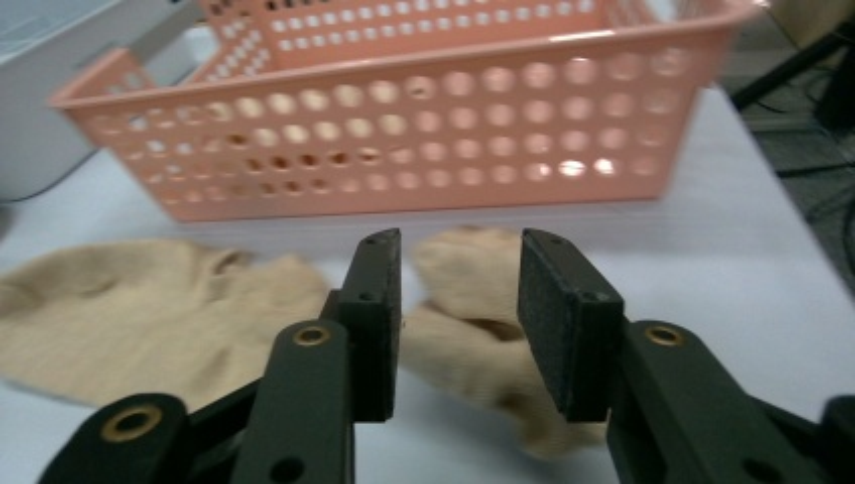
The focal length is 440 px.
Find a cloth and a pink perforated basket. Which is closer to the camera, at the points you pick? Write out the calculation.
Cloth: pixel (464, 345), depth ≈ 12.1 cm
Pink perforated basket: pixel (414, 105), depth ≈ 17.7 cm
Compare the depths: 12.1 < 17.7
Closer to the camera: cloth
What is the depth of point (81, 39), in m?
0.318
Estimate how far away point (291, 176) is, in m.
0.214
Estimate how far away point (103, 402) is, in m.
0.174
